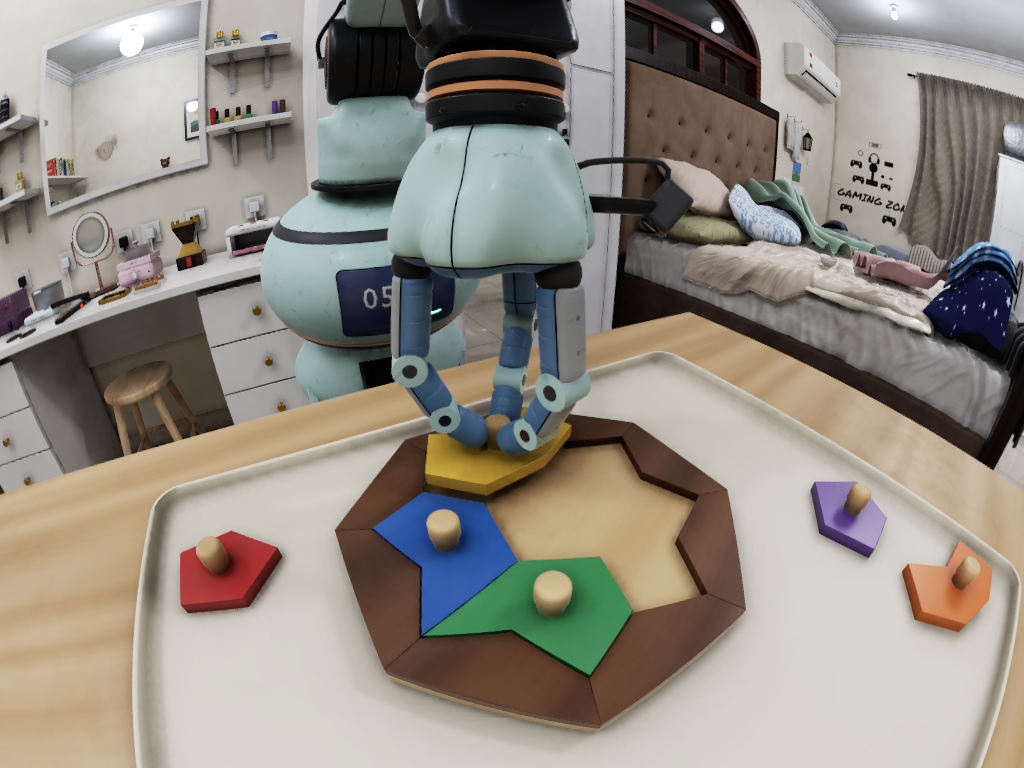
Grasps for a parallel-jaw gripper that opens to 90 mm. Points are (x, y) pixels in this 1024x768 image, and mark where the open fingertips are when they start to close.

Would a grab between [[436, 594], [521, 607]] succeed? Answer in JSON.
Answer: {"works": false, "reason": "misses"}

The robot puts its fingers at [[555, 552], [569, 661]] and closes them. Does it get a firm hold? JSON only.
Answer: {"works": true}

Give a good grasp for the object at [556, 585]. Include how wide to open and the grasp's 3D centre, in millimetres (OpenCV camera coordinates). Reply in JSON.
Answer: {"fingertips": [[507, 597], [593, 608]], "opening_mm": 35, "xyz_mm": [15, 89, 156]}

